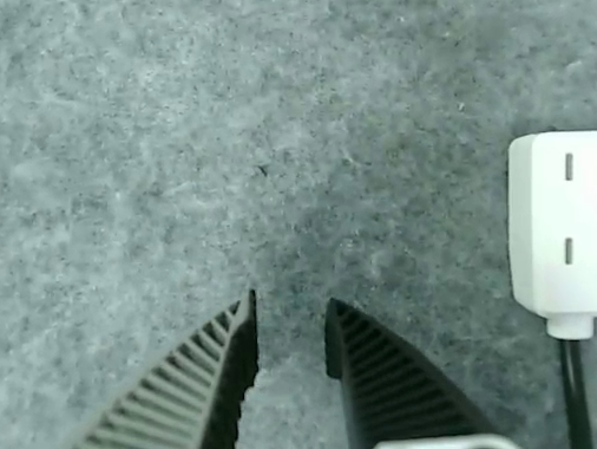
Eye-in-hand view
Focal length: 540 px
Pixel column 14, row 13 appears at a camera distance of 15.1 centimeters.
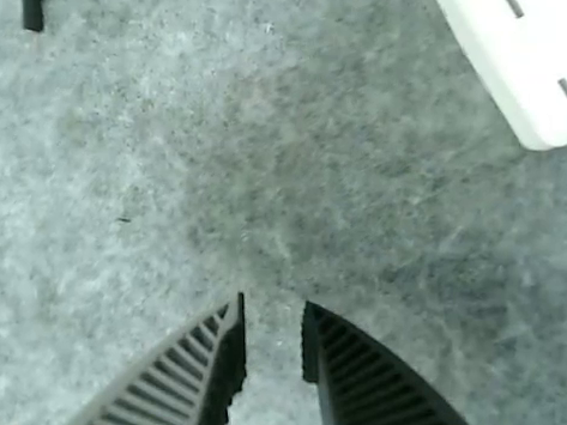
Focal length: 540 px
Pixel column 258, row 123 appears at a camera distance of 13.0 centimeters.
